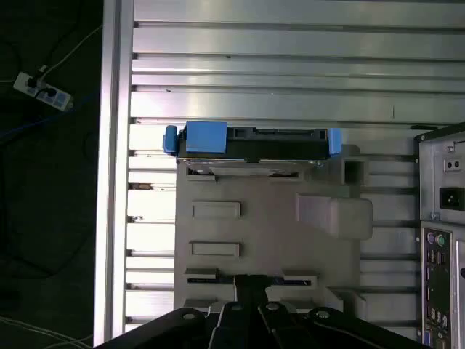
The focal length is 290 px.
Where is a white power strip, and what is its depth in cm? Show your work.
Position in the image: (62, 101)
Opposite edges: (40, 101), (48, 84)
Size in pixels = sqrt((48 - 40)**2 + (101 - 84)**2) = 19 px
Real size ~ 7.4 cm
Depth = focal length * real size / size in pixels = 290 * 7.4 / 19 = 112.9 cm
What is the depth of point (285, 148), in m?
0.193
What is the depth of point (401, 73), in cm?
35.1
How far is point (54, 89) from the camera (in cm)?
116.2
